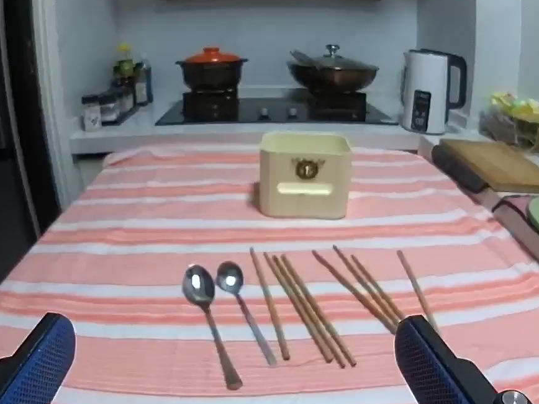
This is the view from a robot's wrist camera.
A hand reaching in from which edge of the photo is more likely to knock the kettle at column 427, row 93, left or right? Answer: right
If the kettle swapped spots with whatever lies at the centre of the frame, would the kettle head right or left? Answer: left
